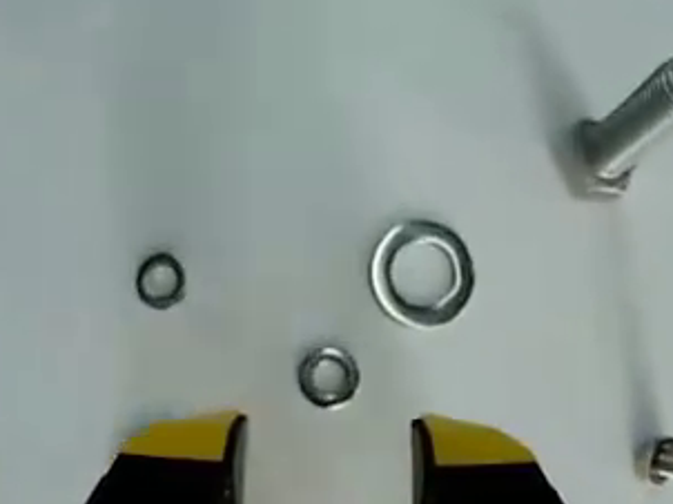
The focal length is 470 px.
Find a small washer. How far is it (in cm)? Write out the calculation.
Location: (326, 375)
Edges: (297, 376), (359, 376)
Apparent size = 359 - 297 = 62 px
Physical size ~ 1.9 cm
Distance from the camera = focal length * physical size / apparent size = 470 * 1.9 / 62 = 14.4 cm
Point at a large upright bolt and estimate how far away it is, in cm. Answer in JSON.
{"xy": [638, 123], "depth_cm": 11.9}
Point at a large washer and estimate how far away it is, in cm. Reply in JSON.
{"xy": [426, 275], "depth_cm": 15.0}
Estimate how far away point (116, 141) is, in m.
0.168
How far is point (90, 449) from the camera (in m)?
0.135
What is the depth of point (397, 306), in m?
0.146
